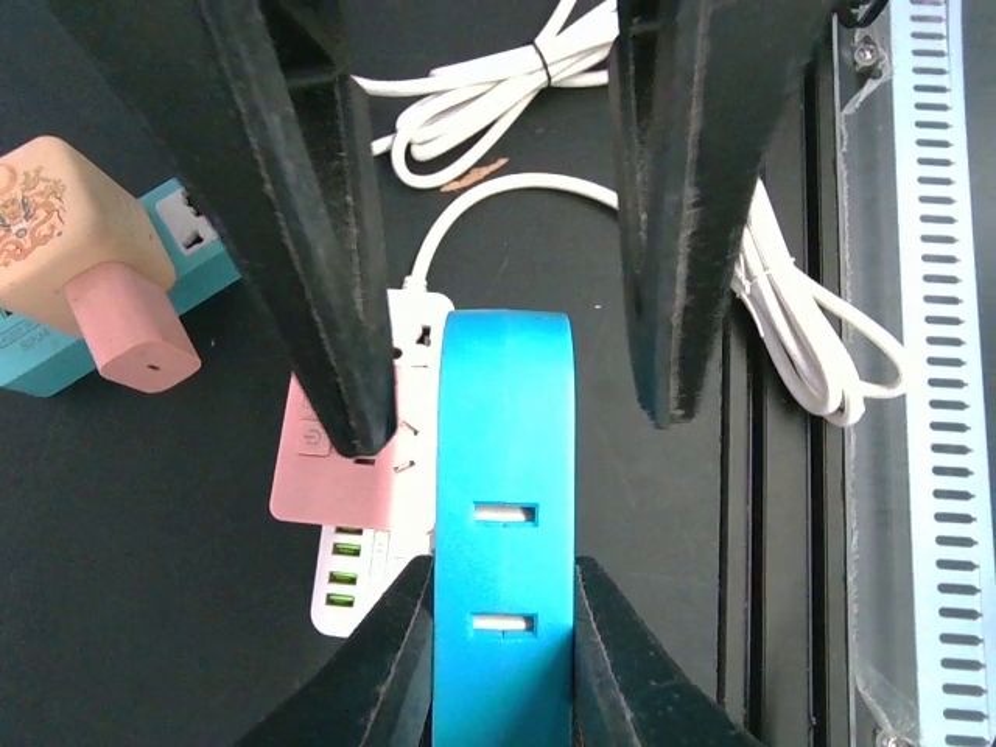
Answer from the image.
Q: In inches, what is the displacement from the camera's optical center to the plug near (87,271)? Use the axes x right, y up, z backward.
A: (-6.6, 1.7, -9.7)
